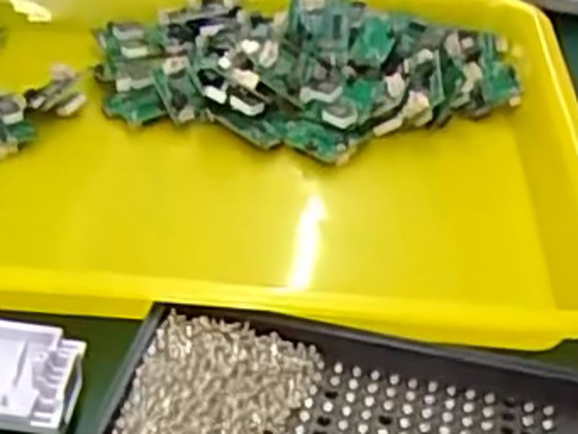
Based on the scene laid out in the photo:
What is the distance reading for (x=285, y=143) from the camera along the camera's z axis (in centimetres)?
42.9

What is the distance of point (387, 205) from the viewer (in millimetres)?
426

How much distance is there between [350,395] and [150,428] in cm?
6.4

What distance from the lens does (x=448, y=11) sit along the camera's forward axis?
495 mm

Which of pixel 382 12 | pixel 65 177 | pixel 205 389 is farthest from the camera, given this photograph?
pixel 382 12

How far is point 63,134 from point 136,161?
0.032m

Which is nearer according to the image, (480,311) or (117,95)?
(480,311)

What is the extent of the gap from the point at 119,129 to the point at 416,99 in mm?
126

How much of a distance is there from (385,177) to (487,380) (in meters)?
0.140

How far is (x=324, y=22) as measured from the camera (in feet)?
1.508

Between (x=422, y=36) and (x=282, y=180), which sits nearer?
(x=282, y=180)

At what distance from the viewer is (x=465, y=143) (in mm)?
450

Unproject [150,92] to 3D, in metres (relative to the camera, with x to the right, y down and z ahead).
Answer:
(-0.060, -0.053, 0.440)

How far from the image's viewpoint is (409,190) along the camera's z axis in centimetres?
43.5

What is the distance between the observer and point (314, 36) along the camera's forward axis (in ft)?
1.517

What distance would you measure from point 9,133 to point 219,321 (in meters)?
0.150

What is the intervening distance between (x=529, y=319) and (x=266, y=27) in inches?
8.22

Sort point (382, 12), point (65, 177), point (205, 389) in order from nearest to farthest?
point (205, 389) < point (65, 177) < point (382, 12)

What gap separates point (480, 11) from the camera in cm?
49.7

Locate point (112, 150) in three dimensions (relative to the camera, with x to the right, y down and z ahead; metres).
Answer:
(-0.074, -0.028, 0.426)

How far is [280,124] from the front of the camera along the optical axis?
0.437 meters

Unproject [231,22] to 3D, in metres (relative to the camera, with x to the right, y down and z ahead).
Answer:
(-0.027, -0.089, 0.476)
